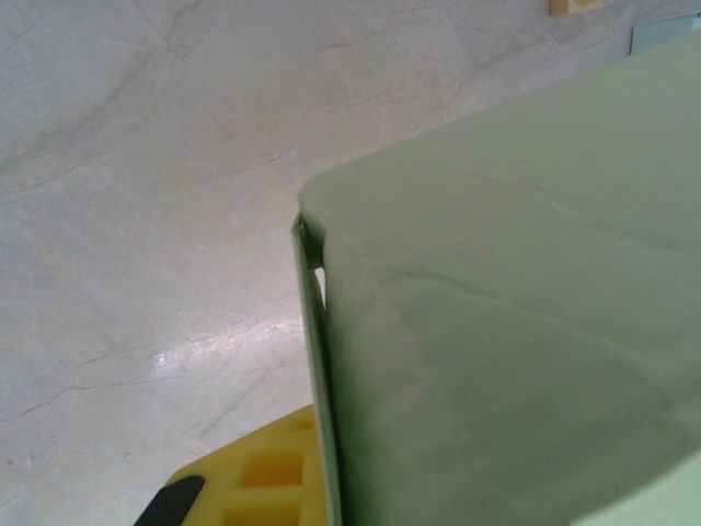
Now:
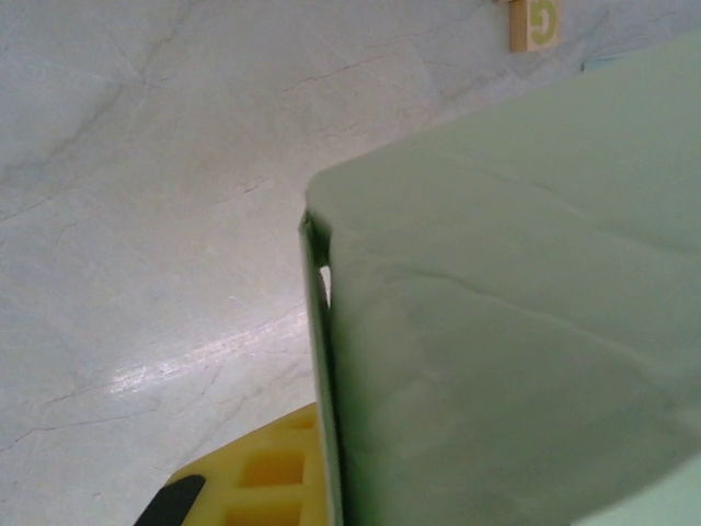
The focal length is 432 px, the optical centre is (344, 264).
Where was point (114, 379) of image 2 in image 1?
[142, 344]
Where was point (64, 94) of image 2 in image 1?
[93, 62]
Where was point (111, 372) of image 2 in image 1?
[139, 336]
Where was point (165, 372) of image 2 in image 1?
[191, 339]
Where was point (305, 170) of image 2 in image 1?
[329, 140]
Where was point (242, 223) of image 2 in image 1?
[266, 193]
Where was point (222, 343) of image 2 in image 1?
[246, 314]
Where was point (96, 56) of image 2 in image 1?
[123, 24]
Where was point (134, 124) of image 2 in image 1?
[159, 92]
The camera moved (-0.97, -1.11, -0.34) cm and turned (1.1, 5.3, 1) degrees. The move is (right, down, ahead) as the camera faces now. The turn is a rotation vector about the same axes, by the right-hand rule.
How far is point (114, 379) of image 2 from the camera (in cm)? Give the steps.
Match in image 1: (142, 344)
Lens distortion: small
Corrected for the turn = (142, 344) rotated by (-1.1, -5.3, -1) degrees = (92, 361)
Shift in x = 92 − 114 = -22 px
Pixels from centre = 92 − 344 = -252 px
Depth = (focal length × move right − pixels from centre × move ahead) / shift = (432 × (-0.97) − (-252) × (-0.34)) / (-22) = (-419.04 − 85.68) / (-22) = -504.72 / (-22) = 22.9 cm
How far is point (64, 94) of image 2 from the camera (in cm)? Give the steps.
Match in image 1: (93, 62)
Lens distortion: small
Corrected for the turn = (93, 62) rotated by (-1.1, -5.3, -1) degrees = (35, 65)
Shift in x = 35 − 64 = -29 px
Pixels from centre = 35 − 344 = -309 px
Depth = (focal length × move right − pixels from centre × move ahead) / shift = (432 × (-0.97) − (-309) × (-0.34)) / (-29) = (-419.04 − 105.06) / (-29) = -524.1 / (-29) = 18.1 cm
